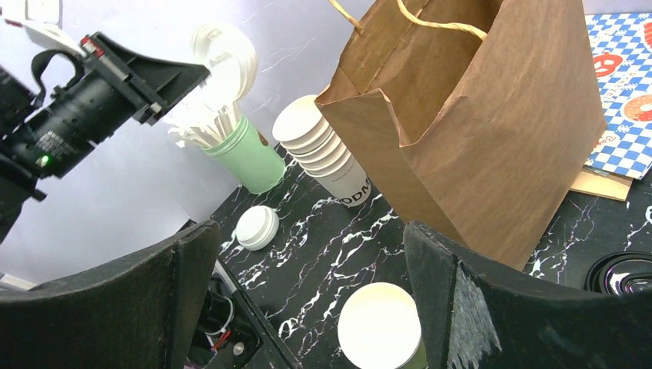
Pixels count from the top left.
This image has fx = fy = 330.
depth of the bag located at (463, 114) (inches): 8.0
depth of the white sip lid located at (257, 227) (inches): 25.0
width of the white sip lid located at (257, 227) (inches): 3.5
